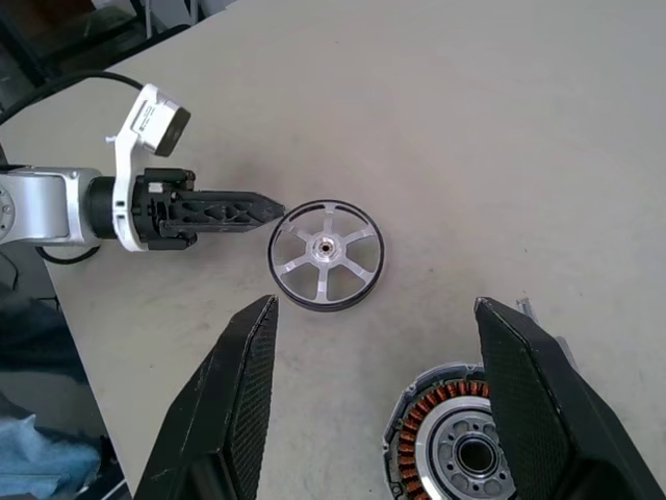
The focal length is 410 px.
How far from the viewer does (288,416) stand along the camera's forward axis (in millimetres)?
251

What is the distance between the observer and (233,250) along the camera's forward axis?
1.020 ft

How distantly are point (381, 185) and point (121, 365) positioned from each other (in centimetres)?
23.1

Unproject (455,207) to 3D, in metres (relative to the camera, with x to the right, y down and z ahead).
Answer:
(0.096, -0.029, 0.315)

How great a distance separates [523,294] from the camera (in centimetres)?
26.6

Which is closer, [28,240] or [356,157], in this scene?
[28,240]

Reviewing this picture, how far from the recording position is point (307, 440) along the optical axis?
0.788 ft

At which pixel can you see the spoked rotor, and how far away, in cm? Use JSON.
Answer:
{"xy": [328, 255], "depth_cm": 28.2}

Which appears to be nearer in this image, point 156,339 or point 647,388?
point 647,388

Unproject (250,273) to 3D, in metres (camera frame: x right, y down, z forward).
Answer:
(-0.057, 0.019, 0.300)

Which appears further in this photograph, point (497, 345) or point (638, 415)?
point (638, 415)

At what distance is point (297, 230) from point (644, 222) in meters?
0.239

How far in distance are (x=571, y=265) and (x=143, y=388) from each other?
0.965ft

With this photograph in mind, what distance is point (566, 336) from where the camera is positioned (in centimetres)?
24.2

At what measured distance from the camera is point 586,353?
233 millimetres

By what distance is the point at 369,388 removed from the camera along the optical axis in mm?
248

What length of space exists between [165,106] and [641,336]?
12.04 inches

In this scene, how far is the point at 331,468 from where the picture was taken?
8.96 inches
